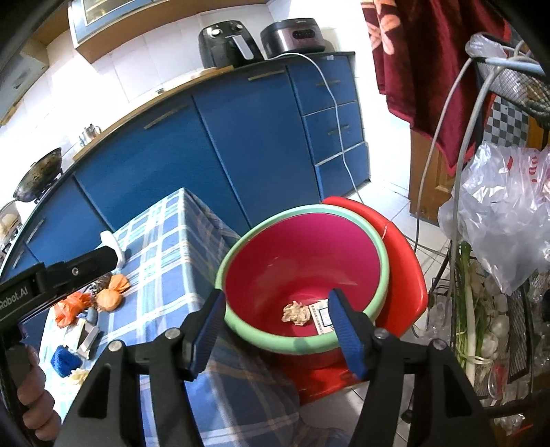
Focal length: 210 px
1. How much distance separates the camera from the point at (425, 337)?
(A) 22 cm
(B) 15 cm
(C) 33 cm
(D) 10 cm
C
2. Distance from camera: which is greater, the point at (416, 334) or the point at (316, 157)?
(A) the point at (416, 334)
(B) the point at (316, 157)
B
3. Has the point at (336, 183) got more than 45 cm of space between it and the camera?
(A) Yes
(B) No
A
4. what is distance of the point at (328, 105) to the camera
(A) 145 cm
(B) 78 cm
B
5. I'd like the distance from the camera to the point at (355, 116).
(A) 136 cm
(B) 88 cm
B
